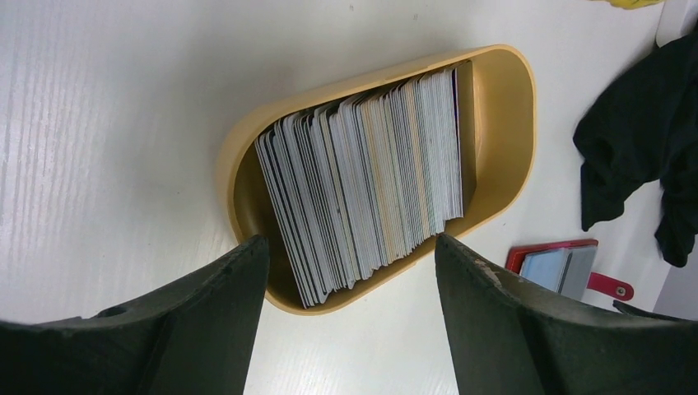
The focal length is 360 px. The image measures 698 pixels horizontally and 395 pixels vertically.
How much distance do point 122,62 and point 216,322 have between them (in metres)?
0.12

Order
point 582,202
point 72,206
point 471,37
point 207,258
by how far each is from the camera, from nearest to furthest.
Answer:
point 72,206 → point 207,258 → point 471,37 → point 582,202

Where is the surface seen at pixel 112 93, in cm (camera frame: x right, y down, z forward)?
(-9.8, -4.3, 14.3)

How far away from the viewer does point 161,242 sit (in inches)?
6.59

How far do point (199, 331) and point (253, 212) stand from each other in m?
0.09

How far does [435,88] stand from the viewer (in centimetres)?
17.7

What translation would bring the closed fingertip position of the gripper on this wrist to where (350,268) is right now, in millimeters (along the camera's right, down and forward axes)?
(0, 16, 28)

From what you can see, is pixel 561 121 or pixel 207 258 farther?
pixel 561 121

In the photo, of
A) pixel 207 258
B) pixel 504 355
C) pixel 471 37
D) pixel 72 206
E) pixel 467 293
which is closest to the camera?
pixel 504 355

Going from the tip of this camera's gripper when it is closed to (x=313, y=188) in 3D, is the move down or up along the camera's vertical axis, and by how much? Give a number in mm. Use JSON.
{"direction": "up", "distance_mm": 23}

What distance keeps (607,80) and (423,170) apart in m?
0.27

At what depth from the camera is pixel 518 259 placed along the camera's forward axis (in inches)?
12.54

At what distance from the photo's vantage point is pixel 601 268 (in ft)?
1.42

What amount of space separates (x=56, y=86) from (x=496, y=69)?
0.22m

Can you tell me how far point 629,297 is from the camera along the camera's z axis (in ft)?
1.29

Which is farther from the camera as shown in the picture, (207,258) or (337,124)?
(207,258)

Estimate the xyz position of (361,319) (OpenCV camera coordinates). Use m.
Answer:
(0.005, 0.084, 0.248)

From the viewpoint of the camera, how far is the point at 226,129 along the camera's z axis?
0.556 feet

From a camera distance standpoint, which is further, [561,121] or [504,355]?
[561,121]

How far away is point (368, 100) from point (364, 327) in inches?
6.39

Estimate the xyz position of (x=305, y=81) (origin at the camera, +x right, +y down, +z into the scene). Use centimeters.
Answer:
(-2.5, -6.0, 18.4)

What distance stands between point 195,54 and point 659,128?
40.6 cm

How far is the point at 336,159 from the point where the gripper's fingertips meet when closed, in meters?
0.04

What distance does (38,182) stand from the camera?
13.8 centimetres

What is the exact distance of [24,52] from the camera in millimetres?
127

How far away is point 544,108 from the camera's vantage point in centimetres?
29.2

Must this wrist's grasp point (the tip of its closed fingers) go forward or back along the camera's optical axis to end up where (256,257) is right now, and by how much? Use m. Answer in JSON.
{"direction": "back", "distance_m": 0.020}
